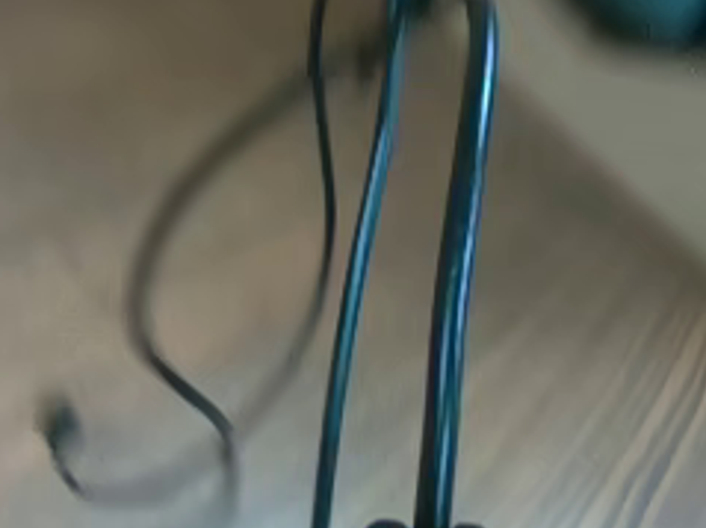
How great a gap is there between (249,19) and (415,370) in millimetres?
316

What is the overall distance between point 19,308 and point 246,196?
170mm

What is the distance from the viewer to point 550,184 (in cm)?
79.0

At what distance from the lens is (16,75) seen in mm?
597

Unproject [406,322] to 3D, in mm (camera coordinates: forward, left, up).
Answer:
(615, -36, -37)

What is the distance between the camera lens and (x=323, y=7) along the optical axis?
2.623 feet

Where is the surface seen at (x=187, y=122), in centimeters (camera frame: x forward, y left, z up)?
(63.9, 10.7, 9.4)

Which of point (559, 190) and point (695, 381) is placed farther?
point (559, 190)

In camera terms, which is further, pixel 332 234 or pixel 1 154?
pixel 332 234

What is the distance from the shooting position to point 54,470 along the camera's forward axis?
18.01 inches

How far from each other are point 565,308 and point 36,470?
393 mm

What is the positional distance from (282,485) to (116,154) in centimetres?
22.7

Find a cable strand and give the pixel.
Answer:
[456,231]

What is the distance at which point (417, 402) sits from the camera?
0.58 metres

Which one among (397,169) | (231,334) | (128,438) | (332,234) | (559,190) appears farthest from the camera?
(559,190)

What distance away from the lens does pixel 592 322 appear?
701 mm

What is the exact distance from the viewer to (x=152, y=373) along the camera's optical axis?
0.51 metres

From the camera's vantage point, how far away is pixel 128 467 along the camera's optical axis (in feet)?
1.55
